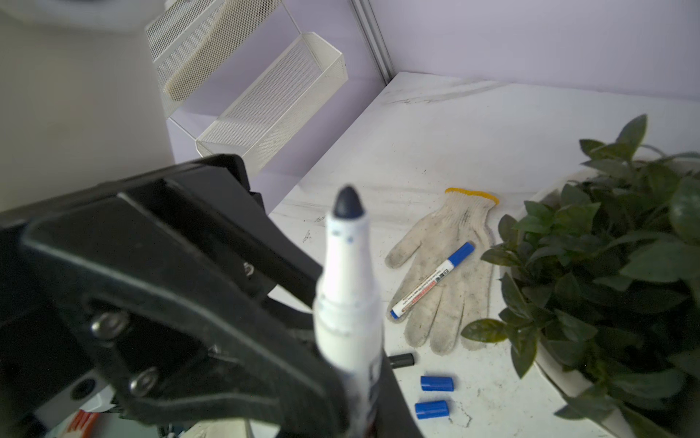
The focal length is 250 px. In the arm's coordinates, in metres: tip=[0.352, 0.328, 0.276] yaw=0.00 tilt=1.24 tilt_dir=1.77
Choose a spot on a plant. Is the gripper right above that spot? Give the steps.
Plant: at (601, 251)
Going straight down, the gripper lands at: (459, 408)
Offset right in the image: about 0.115 m
Offset up in the image: about 0.043 m
Image right, in the arm's axes = (cos(yaw), sin(yaw)) = (cos(0.00), sin(0.00)) = (1.000, 0.000)
Image up, in the arm's axes = (-sin(yaw), cos(yaw)) = (0.000, 1.000)
Move = offset right * image right + offset up * image up = 0.115 * (1.000, 0.000) + 0.043 * (0.000, 1.000) = (0.115, 0.043) m
Goal = tip + move = (0.352, 0.328) + (0.115, 0.043) = (0.467, 0.371) m
Length of the move = sqrt(0.115^2 + 0.043^2) = 0.123 m
Lined up (within 0.02 m)? 0.123 >= 0.02, so no
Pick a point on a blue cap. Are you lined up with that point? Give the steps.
Blue cap: at (431, 384)
Going straight down, the gripper lands at: (459, 408)
Offset right in the image: about -0.022 m
Offset up in the image: about 0.021 m
Image right, in the arm's axes = (cos(yaw), sin(yaw)) = (cos(0.00), sin(0.00)) = (1.000, 0.000)
Image up, in the arm's axes = (-sin(yaw), cos(yaw)) = (0.000, 1.000)
Move = offset right * image right + offset up * image up = -0.022 * (1.000, 0.000) + 0.021 * (0.000, 1.000) = (-0.022, 0.021) m
Goal = tip + move = (0.352, 0.328) + (-0.022, 0.021) = (0.330, 0.349) m
Length of the move = sqrt((-0.022)^2 + 0.021^2) = 0.030 m
Lined up (within 0.02 m)? 0.030 >= 0.02, so no
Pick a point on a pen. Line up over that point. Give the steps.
Pen: at (450, 263)
Going straight down, the gripper lands at: (459, 408)
Offset right in the image: about 0.035 m (measured in the arm's xy plane; from this camera angle, the point appears left of the landing spot)
Offset up in the image: about 0.141 m
Image right, in the arm's axes = (cos(yaw), sin(yaw)) = (cos(0.00), sin(0.00)) = (1.000, 0.000)
Image up, in the arm's axes = (-sin(yaw), cos(yaw)) = (0.000, 1.000)
Move = offset right * image right + offset up * image up = 0.035 * (1.000, 0.000) + 0.141 * (0.000, 1.000) = (0.035, 0.141) m
Goal = tip + move = (0.352, 0.328) + (0.035, 0.141) = (0.387, 0.469) m
Length of the move = sqrt(0.035^2 + 0.141^2) = 0.145 m
Lined up before moving (within 0.02 m)? 0.145 >= 0.02, so no
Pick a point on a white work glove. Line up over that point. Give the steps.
White work glove: at (455, 303)
Going straight down, the gripper lands at: (459, 408)
Offset right in the image: about 0.027 m
Offset up in the image: about 0.098 m
Image right, in the arm's axes = (cos(yaw), sin(yaw)) = (cos(0.00), sin(0.00)) = (1.000, 0.000)
Image up, in the arm's axes = (-sin(yaw), cos(yaw)) = (0.000, 1.000)
Move = offset right * image right + offset up * image up = 0.027 * (1.000, 0.000) + 0.098 * (0.000, 1.000) = (0.027, 0.098) m
Goal = tip + move = (0.352, 0.328) + (0.027, 0.098) = (0.379, 0.426) m
Length of the move = sqrt(0.027^2 + 0.098^2) = 0.102 m
Lined up before moving (within 0.02 m)? 0.102 >= 0.02, so no
